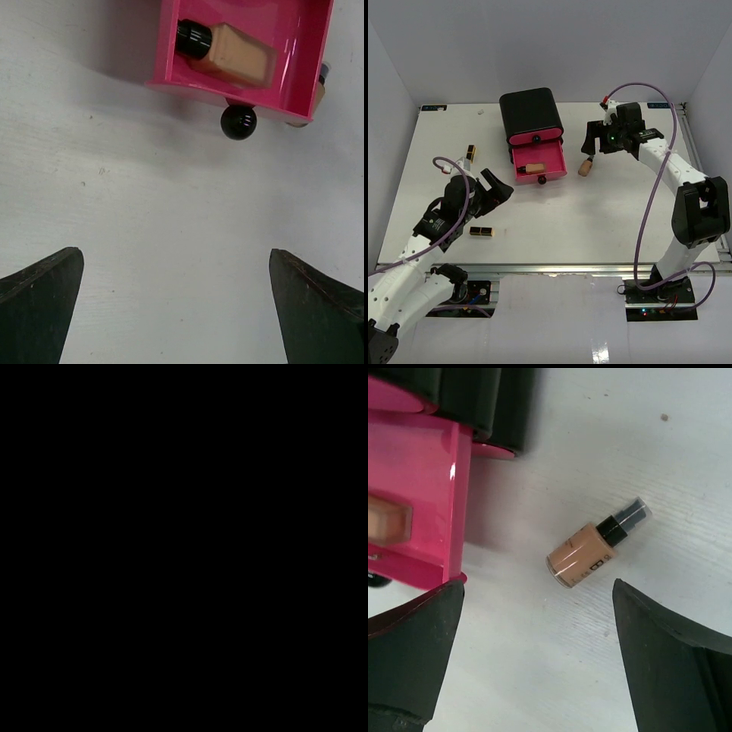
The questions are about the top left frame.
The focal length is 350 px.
### Guess how far the black knob at (238, 121) is from the lens. Round it.
approximately 11 inches

### In the direction the gripper is pointing, how far off is the drawer at (300, 62)? Round it.
approximately 10 inches

### Left or right: where is the drawer at (300, 62) relative to the jaws?
right

### What lateral correction lines the TCP up with the black knob at (238, 121)? Round it.
right 2 inches

